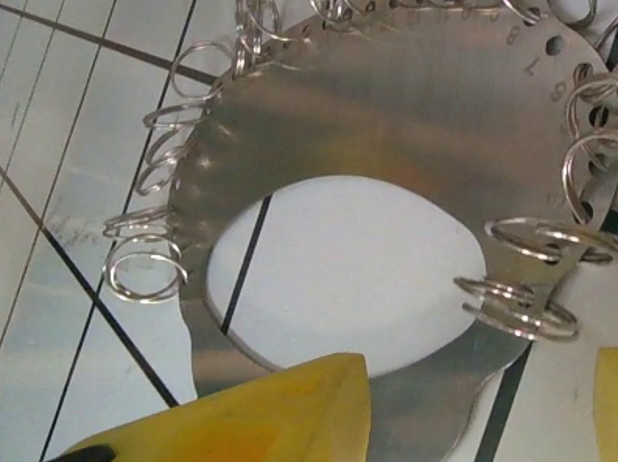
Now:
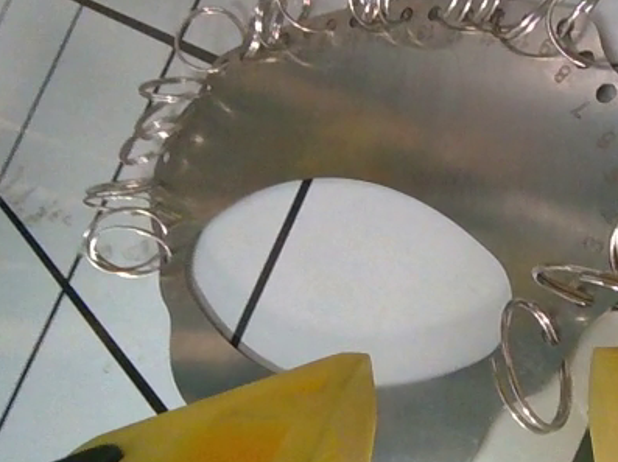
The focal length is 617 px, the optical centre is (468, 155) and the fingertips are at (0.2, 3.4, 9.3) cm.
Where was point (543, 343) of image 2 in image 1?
[519, 308]
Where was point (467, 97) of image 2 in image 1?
[429, 75]
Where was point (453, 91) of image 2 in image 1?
[417, 71]
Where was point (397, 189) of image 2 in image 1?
[375, 177]
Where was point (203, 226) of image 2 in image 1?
[214, 244]
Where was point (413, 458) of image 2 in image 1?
[406, 441]
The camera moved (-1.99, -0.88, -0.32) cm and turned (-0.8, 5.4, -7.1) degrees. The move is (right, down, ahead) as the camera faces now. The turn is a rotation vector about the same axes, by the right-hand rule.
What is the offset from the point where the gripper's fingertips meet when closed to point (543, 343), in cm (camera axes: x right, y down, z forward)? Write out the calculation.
Match in image 1: (519, 308)
Lens distortion: small
Corrected for the turn = (519, 308) rotated by (0.8, -5.4, 7.1) degrees = (442, 300)
Shift in x = 442 - 543 = -101 px
Pixels from centre = 442 - 468 = -26 px
Depth = (focal length × move right - pixels from centre × move ahead) / shift = (617 × (-1.99) - (-26) × (-0.32)) / (-101) = (-1227.83 - 8.32) / (-101) = -1236.15 / (-101) = 12.2 cm
Right of the camera = (x - centre x) × depth / focal length = (543 - 468) × 12.2 / 617 = 1.5 cm
Down from the camera = (y - centre y) × depth / focal length = (343 - 155) × 12.2 / 617 = 3.7 cm
Offset = (right, down, depth) - fingertips = (1.5, 3.7, 12.2) - (0.2, 3.4, 9.3) = (1.3, 0.3, 2.9) cm
If I closed now, would that point be between the fingertips? no
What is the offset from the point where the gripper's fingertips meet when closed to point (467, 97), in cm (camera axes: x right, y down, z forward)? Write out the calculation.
Match in image 1: (429, 75)
Lens distortion: small
Corrected for the turn = (429, 75) rotated by (0.8, -5.4, 7.1) degrees = (381, 58)
Shift in x = 381 - 467 = -86 px
Pixels from centre = 381 - 468 = -87 px
Depth = (focal length × move right - pixels from centre × move ahead) / shift = (617 × (-1.99) - (-87) × (-0.32)) / (-86) = (-1227.83 - 27.84) / (-86) = -1255.67 / (-86) = 14.6 cm
Right of the camera = (x - centre x) × depth / focal length = (467 - 468) × 14.6 / 617 = 0.0 cm
Down from the camera = (y - centre y) × depth / focal length = (97 - 155) × 14.6 / 617 = -1.4 cm
Offset = (right, down, depth) - fingertips = (0.0, -1.4, 14.6) - (0.2, 3.4, 9.3) = (-0.2, -4.8, 5.3) cm
If I closed now, would that point be between the fingertips? no
